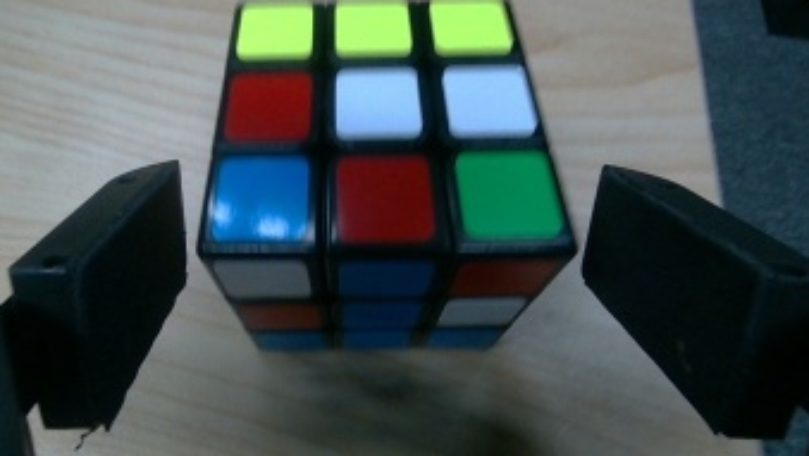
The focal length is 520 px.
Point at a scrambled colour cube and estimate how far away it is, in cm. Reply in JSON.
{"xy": [383, 170], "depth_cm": 7.5}
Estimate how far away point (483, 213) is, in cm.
8.1
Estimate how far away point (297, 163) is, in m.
0.075
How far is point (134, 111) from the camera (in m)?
0.165
